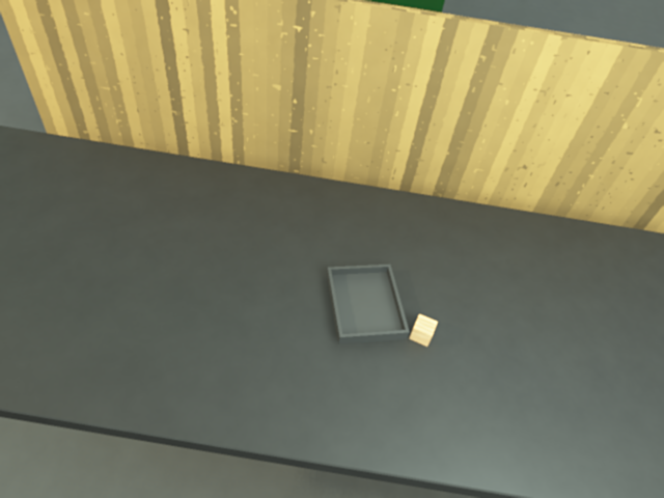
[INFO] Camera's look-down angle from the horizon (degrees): 48
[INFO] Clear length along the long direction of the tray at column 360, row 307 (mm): 129
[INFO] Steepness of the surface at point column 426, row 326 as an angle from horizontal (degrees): 0
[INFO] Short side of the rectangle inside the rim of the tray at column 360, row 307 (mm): 101
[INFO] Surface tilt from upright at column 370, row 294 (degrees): 90
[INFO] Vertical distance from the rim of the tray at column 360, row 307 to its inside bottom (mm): 16
